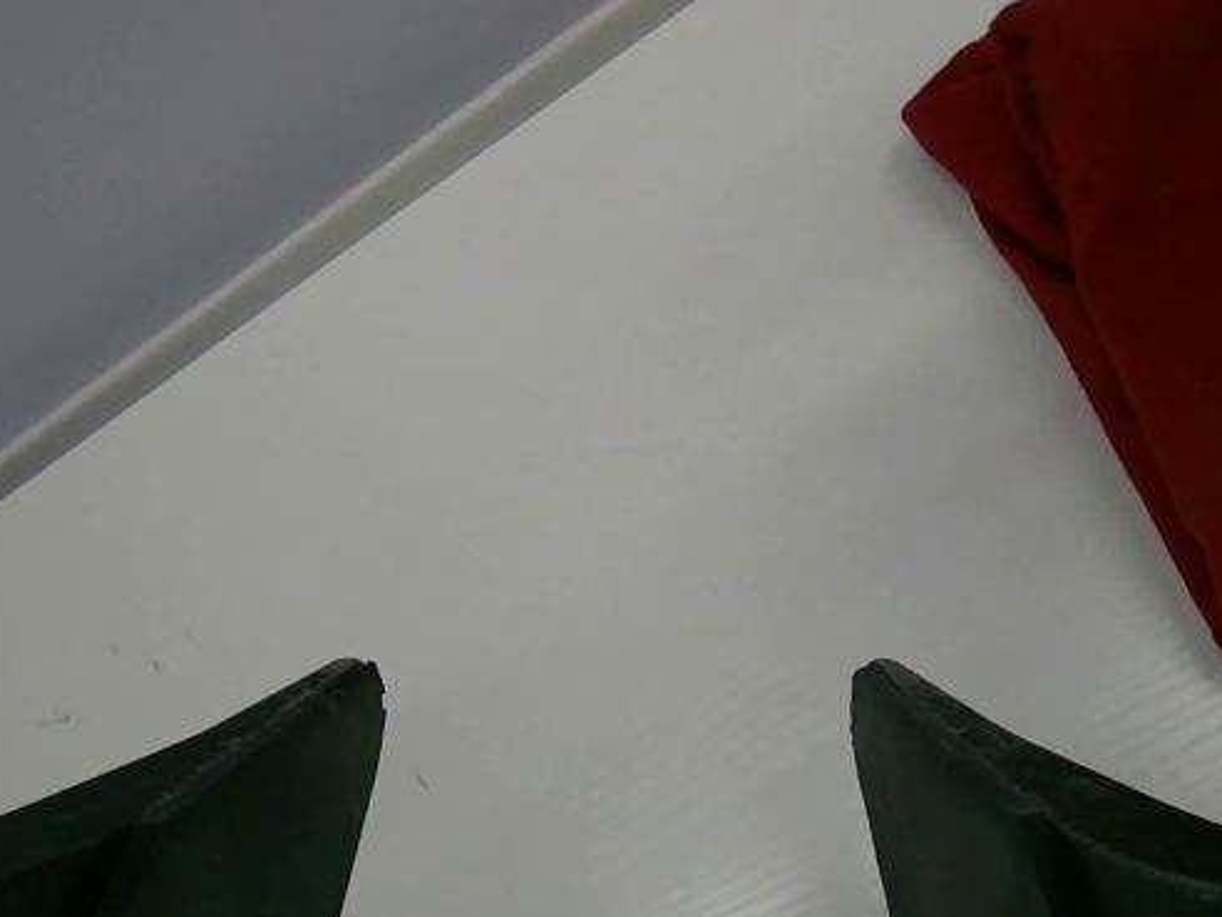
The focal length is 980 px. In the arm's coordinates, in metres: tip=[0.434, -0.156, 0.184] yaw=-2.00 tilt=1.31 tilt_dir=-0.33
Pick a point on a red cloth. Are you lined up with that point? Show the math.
Red cloth: at (1188, 145)
Where the gripper would land if lowered straight down: (825, 825)
Error right in the picture ≈ 0.136 m
Error up in the picture ≈ 0.198 m
Picture right, in the arm's axes = (cos(yaw), sin(yaw)) = (cos(-2.00), sin(-2.00)) = (-0.416, -0.909)
Picture up, in the arm's axes = (-sin(yaw), cos(yaw)) = (0.909, -0.416)
Move = error right × picture right + error up × picture up = 0.136 × (-0.416, -0.909) + 0.198 × (0.909, -0.416) = (0.123, -0.206) m
Target = tip + move = (0.434, -0.156) + (0.123, -0.206) = (0.557, -0.362) m
Distance to move = √(0.123² + (-0.206)²) = 0.240 m
Lined up (within 0.02 m)? 0.240 ≥ 0.02, so no
